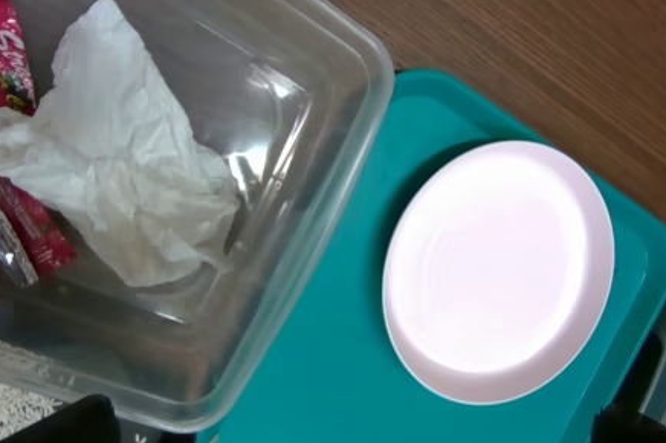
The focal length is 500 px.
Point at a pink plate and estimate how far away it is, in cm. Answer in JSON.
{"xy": [500, 255], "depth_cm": 35.7}
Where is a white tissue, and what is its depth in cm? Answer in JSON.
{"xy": [106, 156], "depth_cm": 24.1}
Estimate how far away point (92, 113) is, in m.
0.234
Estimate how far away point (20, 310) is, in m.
0.266
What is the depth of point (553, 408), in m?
0.410
